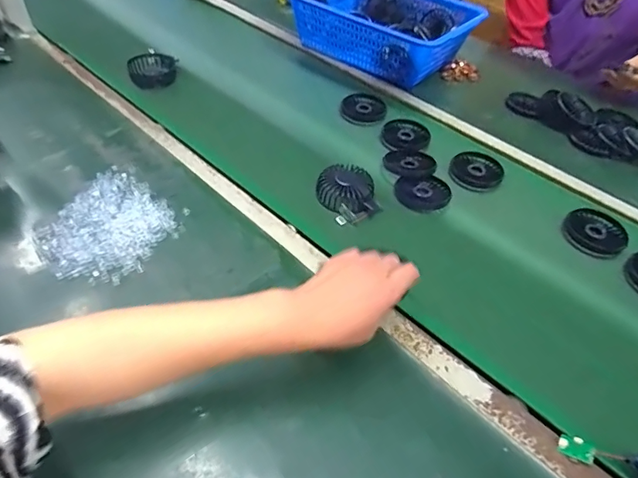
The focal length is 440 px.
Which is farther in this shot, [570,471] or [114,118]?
[114,118]

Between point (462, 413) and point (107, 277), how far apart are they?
1.434 ft

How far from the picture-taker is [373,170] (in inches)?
28.54

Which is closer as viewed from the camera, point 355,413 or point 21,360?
point 21,360

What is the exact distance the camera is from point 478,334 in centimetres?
63.6

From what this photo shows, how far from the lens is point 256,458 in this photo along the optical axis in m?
0.473

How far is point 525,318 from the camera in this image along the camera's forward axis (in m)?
0.617

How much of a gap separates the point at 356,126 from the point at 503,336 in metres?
0.434

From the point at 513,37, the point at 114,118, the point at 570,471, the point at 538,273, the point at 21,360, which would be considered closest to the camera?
the point at 21,360

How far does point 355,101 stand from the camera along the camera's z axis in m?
0.841

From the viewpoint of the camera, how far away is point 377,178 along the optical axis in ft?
2.333

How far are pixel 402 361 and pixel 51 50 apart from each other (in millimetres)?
905

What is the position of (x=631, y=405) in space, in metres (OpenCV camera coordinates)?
(0.369, 0.196, 0.518)

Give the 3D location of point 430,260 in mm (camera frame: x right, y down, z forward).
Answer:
(170, 34, 672)

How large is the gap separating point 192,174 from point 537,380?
56.4 centimetres

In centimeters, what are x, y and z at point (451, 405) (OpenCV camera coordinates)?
(14.1, 17.7, 46.7)

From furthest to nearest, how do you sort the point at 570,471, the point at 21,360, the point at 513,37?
the point at 513,37, the point at 570,471, the point at 21,360

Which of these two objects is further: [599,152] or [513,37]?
[513,37]

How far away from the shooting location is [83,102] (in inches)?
30.43

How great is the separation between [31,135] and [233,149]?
1.089ft

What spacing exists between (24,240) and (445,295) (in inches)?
23.03

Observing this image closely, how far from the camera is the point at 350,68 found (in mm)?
934

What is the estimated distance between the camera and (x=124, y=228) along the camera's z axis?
22.57 inches
